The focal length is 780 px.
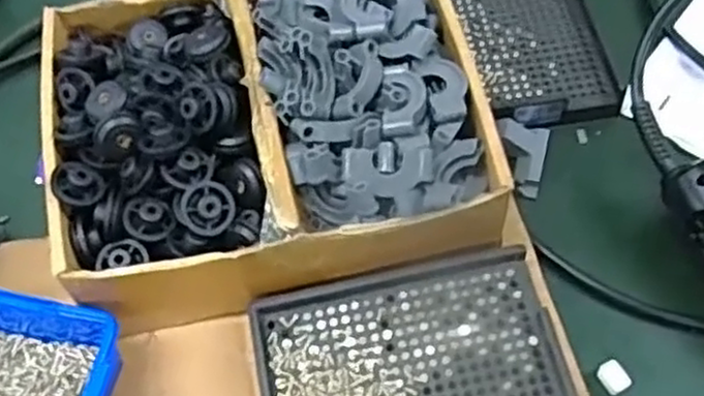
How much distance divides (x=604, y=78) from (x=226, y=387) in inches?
10.41

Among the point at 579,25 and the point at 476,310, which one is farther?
the point at 579,25

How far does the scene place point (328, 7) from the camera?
15.29 inches

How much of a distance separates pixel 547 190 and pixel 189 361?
0.678 ft

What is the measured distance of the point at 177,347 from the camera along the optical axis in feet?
1.25

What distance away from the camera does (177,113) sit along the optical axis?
1.175ft

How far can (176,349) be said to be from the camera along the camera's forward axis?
38.1 centimetres

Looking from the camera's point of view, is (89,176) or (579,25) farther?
(579,25)

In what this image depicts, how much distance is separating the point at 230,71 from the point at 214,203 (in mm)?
69

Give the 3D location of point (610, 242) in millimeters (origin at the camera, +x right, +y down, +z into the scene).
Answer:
(134, 23, 406)

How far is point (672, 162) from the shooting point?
0.38 meters

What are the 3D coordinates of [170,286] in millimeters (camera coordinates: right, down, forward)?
(-87, 43, 372)

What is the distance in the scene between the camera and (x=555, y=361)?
0.35 m

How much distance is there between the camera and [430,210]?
34.2 centimetres

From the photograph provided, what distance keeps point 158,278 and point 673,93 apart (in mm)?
302

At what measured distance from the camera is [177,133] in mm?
353

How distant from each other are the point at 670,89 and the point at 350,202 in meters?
0.22

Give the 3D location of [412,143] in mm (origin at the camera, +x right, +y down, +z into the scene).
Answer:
(27, -25, 352)

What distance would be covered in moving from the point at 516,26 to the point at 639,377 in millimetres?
214

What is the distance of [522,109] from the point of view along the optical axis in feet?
1.41
